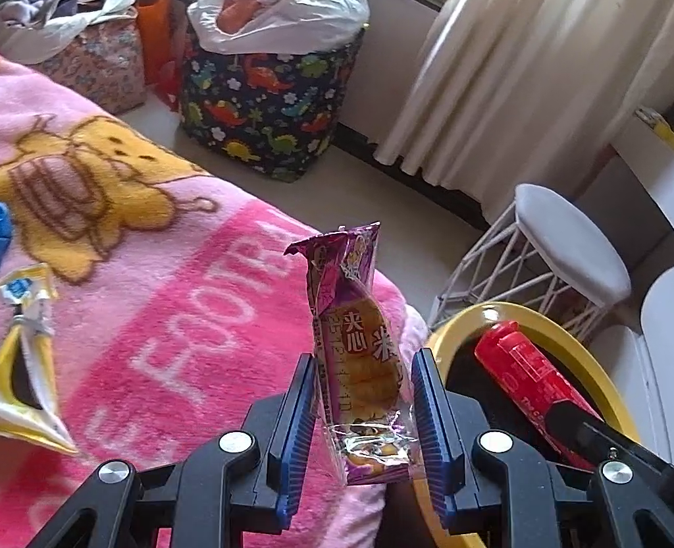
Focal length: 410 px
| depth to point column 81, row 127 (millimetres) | 310 |
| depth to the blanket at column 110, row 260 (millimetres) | 256 |
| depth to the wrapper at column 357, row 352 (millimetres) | 115 |
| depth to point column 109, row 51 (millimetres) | 988 |
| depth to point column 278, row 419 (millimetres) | 89 |
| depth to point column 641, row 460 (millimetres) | 113 |
